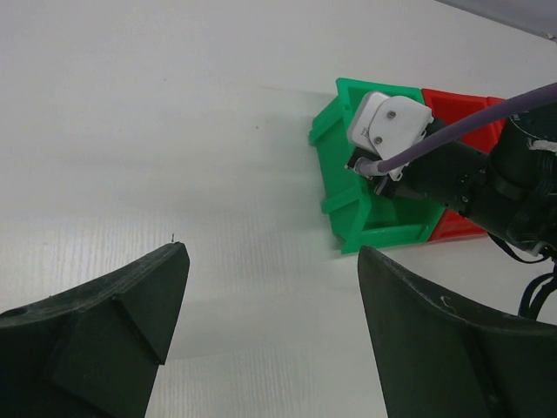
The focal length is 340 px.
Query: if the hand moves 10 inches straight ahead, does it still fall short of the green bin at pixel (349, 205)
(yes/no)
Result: No
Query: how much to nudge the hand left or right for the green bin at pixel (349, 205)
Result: About 0.072 metres to the right.
